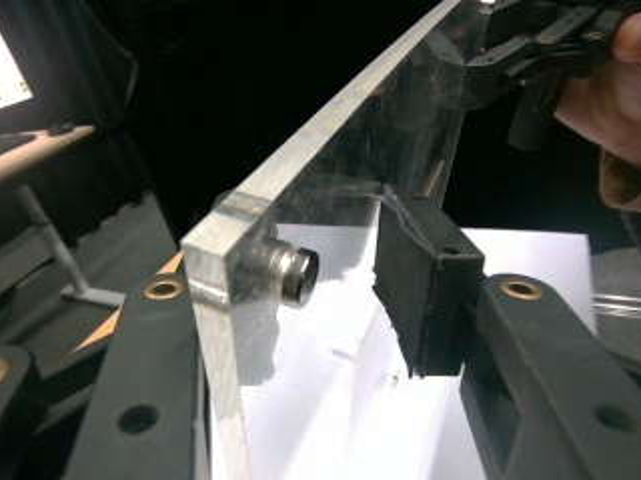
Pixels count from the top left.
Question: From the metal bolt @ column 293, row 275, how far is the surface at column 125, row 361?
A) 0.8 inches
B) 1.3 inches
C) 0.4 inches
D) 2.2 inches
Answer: B

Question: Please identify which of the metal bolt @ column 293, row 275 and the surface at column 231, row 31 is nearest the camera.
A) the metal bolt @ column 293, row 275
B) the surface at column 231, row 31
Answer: A

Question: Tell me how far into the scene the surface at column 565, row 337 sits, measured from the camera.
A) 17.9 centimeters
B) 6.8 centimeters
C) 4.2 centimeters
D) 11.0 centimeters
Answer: B

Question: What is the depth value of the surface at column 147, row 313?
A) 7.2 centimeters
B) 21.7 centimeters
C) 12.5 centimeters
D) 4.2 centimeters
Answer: A

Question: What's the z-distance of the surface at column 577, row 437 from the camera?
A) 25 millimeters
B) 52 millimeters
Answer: B

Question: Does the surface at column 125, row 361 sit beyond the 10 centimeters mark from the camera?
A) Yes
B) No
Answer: B

